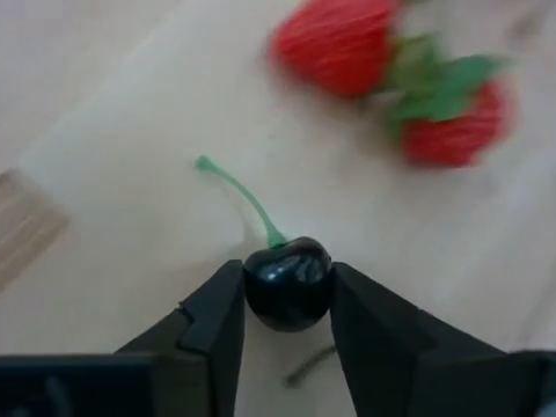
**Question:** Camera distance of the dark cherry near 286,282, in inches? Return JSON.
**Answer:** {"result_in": 3.8}

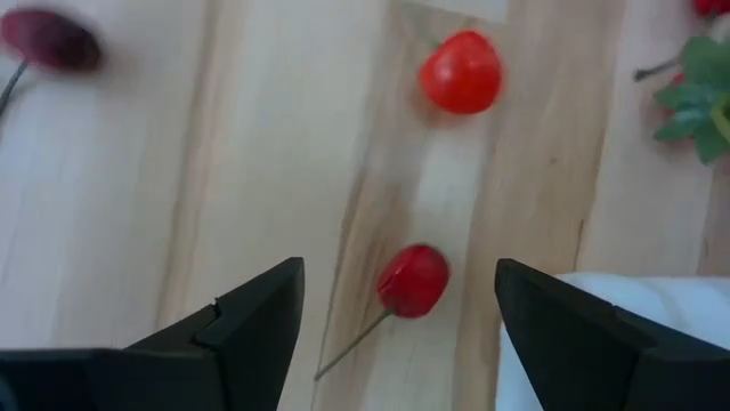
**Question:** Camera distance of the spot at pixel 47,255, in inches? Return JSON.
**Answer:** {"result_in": 4.7}

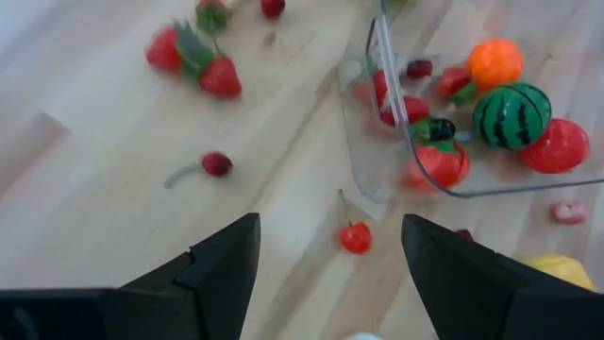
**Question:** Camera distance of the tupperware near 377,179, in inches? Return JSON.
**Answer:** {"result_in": 10.9}

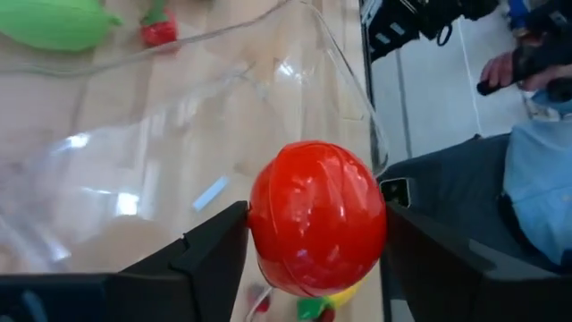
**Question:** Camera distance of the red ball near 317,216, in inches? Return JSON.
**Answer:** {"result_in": 3.3}

